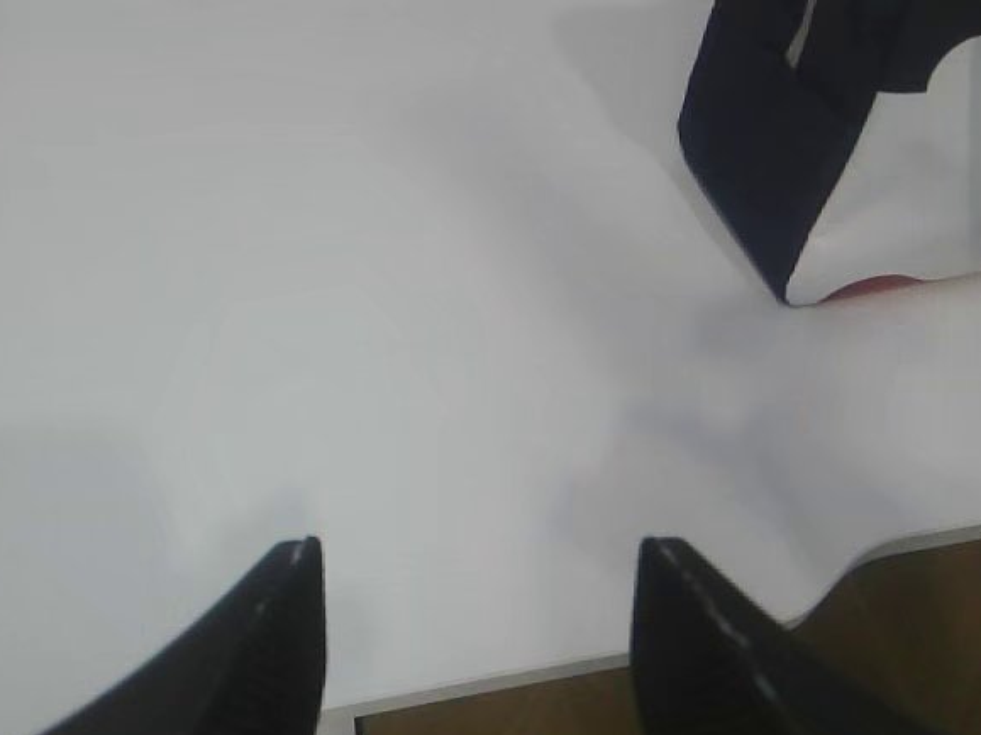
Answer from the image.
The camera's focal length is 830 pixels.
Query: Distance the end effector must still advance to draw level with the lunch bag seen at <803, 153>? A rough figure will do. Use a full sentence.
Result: Projected onto the approach axis, the distance from the fingertips to the lunch bag seen at <803, 153> comes to 30 centimeters.
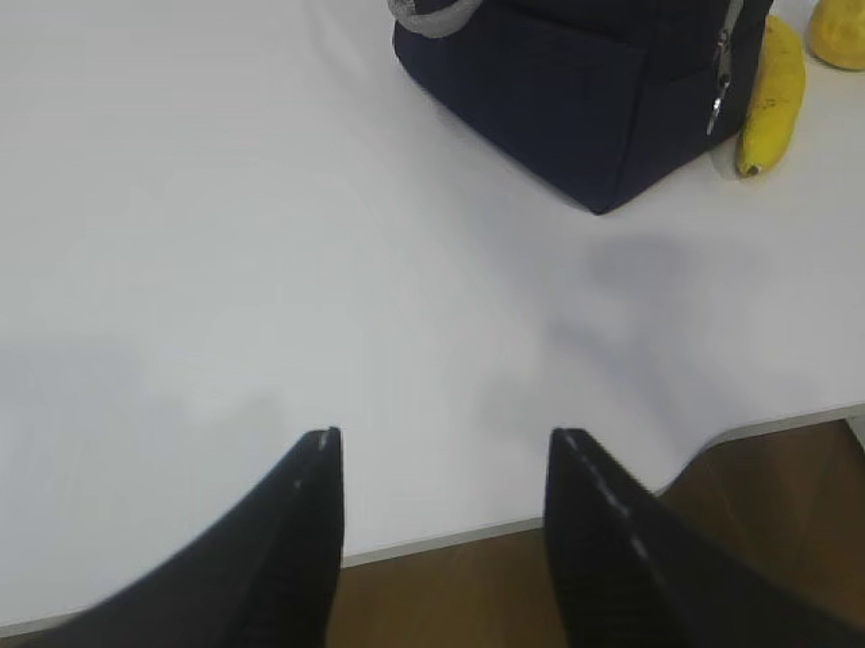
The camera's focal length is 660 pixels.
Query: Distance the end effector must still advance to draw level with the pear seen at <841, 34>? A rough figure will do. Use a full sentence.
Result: Projected onto the approach axis, the distance from the fingertips to the pear seen at <841, 34> comes to 34 centimeters.
